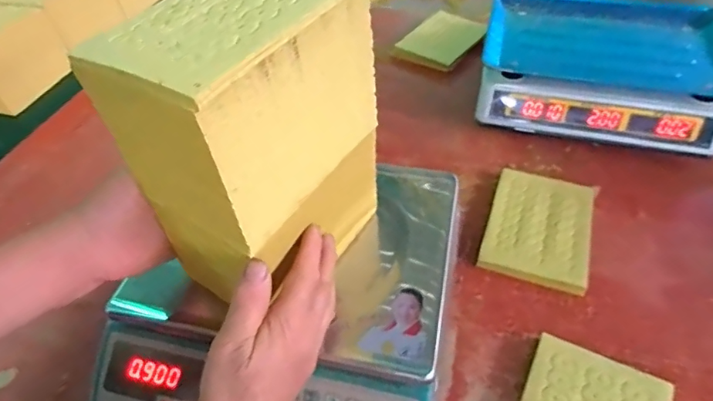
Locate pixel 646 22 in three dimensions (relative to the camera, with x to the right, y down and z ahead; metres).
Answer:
(0.432, -0.266, 0.706)

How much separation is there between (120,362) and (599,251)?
0.52 metres

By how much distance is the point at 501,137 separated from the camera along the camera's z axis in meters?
0.69

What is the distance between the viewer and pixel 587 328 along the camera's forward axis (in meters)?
0.49

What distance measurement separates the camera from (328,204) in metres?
0.39

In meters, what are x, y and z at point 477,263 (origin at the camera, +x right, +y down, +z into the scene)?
(0.139, 0.072, 0.549)

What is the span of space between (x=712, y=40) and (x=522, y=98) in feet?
0.89

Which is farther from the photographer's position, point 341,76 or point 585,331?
point 585,331

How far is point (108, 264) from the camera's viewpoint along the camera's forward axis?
37.0 centimetres

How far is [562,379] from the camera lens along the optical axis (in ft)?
1.47

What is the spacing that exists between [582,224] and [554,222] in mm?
32

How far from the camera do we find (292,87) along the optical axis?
0.30 meters

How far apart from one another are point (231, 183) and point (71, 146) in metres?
0.62

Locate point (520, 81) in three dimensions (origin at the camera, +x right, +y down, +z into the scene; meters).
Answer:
(0.226, -0.165, 0.654)

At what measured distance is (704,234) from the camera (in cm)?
56.2

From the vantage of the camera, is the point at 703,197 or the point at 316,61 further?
the point at 703,197

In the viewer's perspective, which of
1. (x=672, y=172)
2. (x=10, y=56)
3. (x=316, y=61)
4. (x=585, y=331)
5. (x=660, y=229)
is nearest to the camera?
(x=316, y=61)

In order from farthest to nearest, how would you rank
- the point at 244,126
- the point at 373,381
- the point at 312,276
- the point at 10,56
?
the point at 10,56, the point at 373,381, the point at 312,276, the point at 244,126

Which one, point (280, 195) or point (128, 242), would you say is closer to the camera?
point (280, 195)

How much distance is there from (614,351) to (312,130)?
377mm

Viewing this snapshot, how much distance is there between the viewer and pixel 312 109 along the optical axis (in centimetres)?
32.6

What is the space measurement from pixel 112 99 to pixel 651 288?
1.777 feet

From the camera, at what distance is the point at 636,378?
1.455 ft
